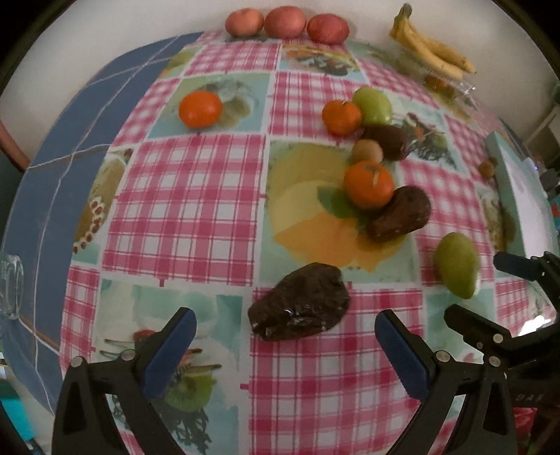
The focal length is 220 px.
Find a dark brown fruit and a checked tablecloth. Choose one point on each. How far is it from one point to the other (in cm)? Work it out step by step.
Dark brown fruit: at (299, 302), depth ≈ 10.1 cm
Checked tablecloth: at (182, 209), depth ≈ 13.8 cm
Gap across the image ≈ 9.5 cm
Depth gap = 13.8 - 10.1 = 3.7 cm
Total distance = √(gap across the image² + depth gap²) = √(9.5² + 3.7²) = 10.2 cm
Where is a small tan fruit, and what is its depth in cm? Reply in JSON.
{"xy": [367, 151], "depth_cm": 14.3}
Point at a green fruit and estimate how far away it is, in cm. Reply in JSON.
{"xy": [457, 264], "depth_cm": 11.4}
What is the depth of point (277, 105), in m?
0.18
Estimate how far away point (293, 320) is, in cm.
10.1
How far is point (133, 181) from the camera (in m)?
0.14
